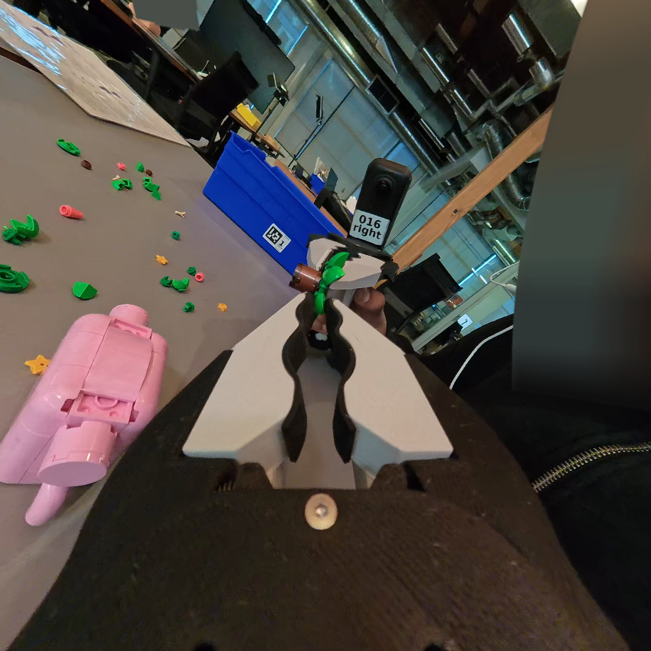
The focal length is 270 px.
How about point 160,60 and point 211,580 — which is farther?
point 160,60

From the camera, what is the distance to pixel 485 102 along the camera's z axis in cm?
344.1

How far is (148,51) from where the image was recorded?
1892 millimetres

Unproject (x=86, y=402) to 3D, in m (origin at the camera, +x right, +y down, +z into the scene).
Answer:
(-0.078, 0.025, 0.089)

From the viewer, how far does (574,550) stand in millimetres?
153

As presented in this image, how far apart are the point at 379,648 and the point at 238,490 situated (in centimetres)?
3.4

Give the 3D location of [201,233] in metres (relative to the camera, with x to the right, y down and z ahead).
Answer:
(-0.155, -0.114, 0.341)

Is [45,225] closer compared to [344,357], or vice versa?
[344,357]

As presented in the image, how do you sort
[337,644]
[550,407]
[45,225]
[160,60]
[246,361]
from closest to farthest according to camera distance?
1. [337,644]
2. [246,361]
3. [45,225]
4. [550,407]
5. [160,60]

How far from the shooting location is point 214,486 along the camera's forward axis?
5.8 cm

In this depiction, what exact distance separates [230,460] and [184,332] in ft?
0.552

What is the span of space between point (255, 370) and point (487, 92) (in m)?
4.616

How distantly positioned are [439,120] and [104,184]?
531.2 centimetres

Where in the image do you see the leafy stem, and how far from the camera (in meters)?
(326, 281), 0.160 meters

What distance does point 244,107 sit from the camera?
344.1 centimetres

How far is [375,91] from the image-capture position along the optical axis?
4999 mm

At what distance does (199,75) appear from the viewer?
95.66 inches

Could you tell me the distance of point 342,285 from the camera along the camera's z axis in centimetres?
17.8
